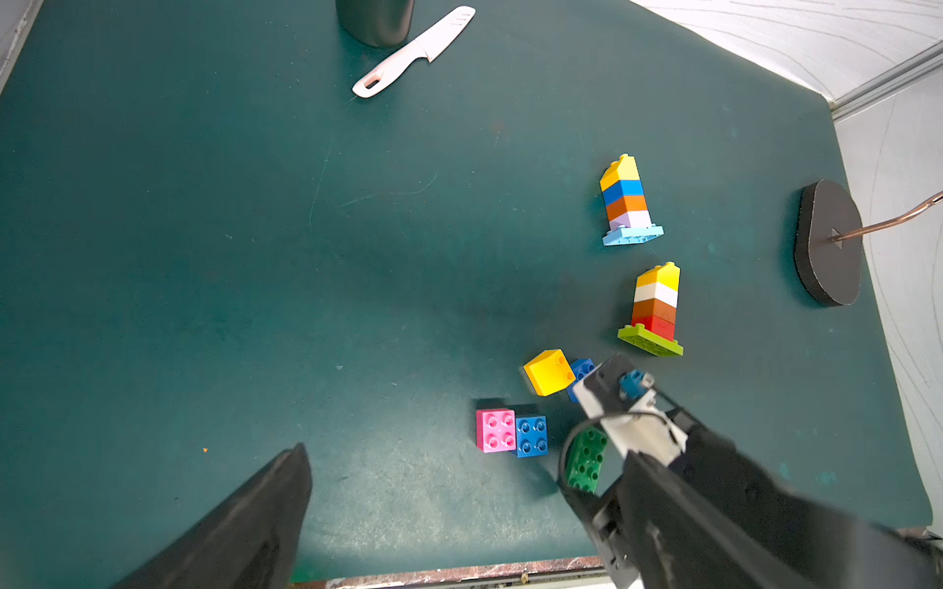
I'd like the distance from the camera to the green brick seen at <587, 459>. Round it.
About 0.28 m
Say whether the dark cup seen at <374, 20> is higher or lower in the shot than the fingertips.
Higher
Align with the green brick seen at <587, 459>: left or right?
Right
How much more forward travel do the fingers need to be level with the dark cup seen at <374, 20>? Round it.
About 0.34 m
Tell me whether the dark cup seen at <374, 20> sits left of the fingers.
Yes
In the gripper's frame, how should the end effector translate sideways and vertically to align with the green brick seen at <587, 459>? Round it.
Right by 0.10 m, down by 0.16 m
